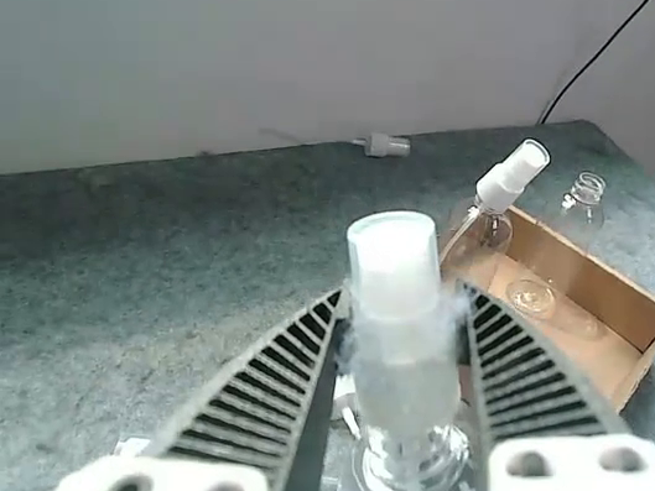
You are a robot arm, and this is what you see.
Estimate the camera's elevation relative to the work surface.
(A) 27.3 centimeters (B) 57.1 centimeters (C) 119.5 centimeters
A
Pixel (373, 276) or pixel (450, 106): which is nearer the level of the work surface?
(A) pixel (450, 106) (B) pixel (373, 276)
A
